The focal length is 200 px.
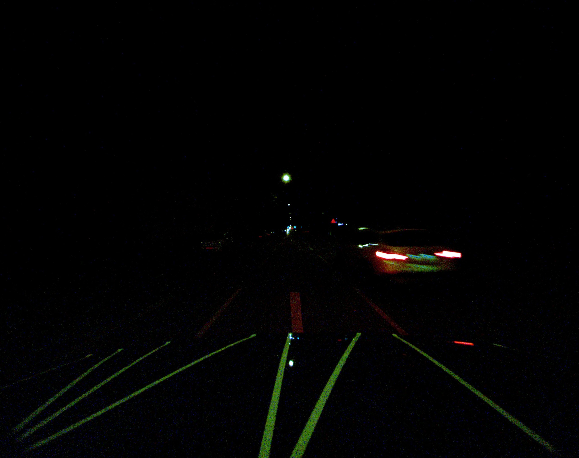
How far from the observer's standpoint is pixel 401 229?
1238 cm

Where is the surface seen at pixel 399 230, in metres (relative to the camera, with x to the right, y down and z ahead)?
(6.73, -0.04, 12.62)

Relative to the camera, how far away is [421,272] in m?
3.21

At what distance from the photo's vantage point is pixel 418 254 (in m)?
3.37

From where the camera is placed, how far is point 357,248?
5769mm

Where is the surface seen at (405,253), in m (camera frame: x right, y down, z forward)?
(2.00, 0.39, 3.54)

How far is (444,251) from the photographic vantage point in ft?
11.9

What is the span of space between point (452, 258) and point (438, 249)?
36 centimetres

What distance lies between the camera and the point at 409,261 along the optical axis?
337 cm

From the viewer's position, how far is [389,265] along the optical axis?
3.81 meters

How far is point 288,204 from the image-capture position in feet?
179

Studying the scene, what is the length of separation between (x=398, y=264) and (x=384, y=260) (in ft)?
1.61

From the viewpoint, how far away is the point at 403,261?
11.4 ft

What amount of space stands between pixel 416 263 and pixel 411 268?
0.44ft

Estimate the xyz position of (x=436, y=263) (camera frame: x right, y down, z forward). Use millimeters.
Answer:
(2297, 504, 3205)
